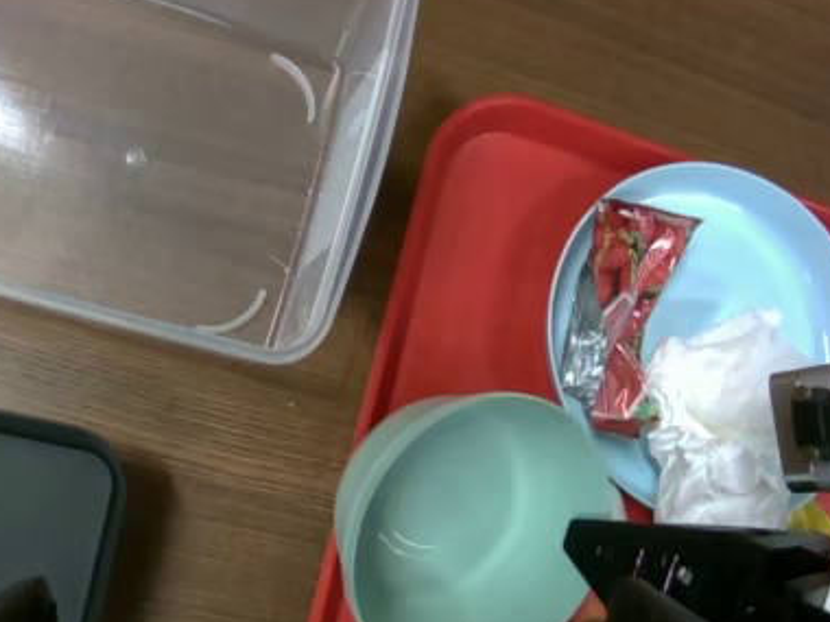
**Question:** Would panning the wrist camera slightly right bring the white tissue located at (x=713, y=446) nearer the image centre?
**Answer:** Yes

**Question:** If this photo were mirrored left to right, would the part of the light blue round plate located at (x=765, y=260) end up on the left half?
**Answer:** Yes

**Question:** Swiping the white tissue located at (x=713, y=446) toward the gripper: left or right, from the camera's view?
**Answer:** Left

